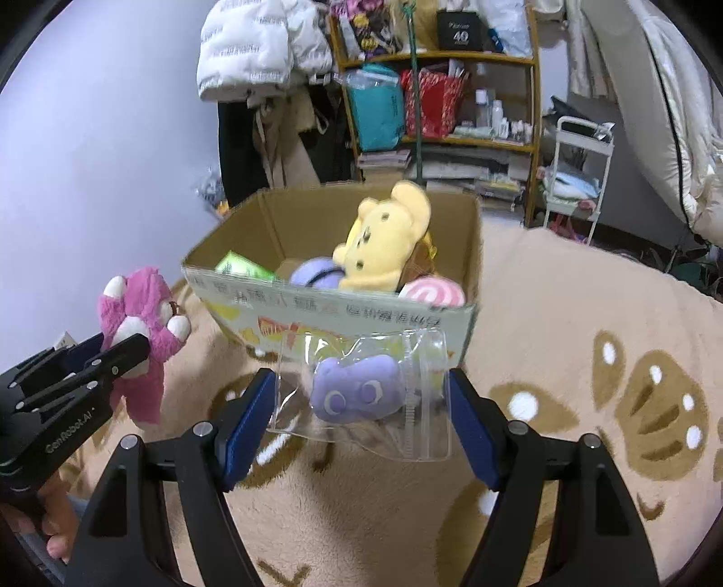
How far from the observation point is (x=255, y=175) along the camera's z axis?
3.126ft

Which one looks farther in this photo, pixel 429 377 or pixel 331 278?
pixel 331 278

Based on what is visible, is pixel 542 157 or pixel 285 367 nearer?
pixel 285 367

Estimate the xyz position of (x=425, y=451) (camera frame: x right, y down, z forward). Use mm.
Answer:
(27, 62, 100)

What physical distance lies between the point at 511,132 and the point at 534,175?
0.600ft

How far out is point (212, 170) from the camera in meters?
1.000

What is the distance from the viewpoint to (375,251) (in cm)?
24.1

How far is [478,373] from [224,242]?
0.280 m

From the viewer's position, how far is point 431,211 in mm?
265

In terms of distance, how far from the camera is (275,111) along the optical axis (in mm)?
834

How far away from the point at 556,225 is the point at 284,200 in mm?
1094

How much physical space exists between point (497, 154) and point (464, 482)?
105.8cm

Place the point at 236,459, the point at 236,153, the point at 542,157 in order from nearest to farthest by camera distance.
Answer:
the point at 236,459 < the point at 542,157 < the point at 236,153

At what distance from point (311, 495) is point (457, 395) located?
15.6 centimetres

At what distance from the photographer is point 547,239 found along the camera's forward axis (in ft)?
1.158

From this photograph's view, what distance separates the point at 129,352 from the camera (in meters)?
0.127

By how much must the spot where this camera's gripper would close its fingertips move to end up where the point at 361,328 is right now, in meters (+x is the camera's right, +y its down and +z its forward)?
(0.000, -0.017, 0.063)

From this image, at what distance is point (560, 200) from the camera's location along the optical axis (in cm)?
67.2

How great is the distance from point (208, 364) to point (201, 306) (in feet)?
0.433

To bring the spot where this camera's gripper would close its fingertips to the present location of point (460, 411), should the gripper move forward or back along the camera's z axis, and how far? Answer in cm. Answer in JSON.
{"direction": "back", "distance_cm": 3.8}

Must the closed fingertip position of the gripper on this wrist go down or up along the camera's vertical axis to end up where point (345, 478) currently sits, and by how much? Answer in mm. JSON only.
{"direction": "down", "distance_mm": 101}

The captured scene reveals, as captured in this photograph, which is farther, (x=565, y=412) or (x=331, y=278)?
(x=331, y=278)

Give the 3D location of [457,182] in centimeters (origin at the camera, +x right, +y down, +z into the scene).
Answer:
(37.1, -44.9, 95.6)

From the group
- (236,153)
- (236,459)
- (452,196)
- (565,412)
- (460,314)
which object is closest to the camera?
(236,459)

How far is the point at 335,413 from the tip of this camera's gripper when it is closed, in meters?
0.028

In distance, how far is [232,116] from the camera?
2.576 ft

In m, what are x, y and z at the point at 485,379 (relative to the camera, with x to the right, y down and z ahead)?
(0.109, 0.070, 0.220)
